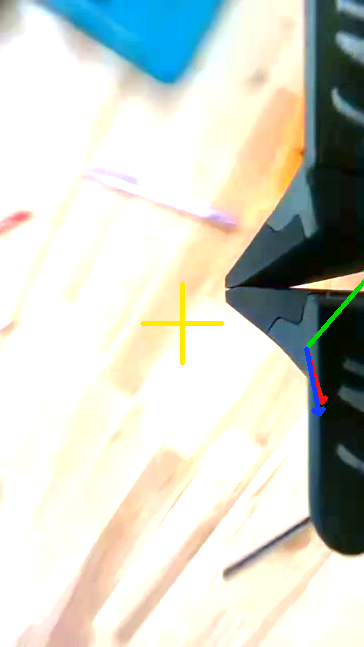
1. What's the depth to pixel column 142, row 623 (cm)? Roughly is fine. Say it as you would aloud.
thirty-four centimetres
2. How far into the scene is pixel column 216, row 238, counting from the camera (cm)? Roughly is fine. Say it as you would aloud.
twenty-seven centimetres
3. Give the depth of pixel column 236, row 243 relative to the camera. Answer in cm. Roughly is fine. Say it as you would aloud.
twenty-seven centimetres
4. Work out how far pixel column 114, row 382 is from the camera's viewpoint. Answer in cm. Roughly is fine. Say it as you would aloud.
thirty-one centimetres
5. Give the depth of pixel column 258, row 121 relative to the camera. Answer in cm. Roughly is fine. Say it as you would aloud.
twenty-six centimetres
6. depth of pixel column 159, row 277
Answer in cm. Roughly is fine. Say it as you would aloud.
twenty-nine centimetres
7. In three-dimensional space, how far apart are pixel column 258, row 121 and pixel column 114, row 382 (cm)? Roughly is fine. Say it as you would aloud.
twenty-six centimetres
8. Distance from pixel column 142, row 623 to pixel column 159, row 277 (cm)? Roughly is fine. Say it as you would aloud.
thirty-six centimetres
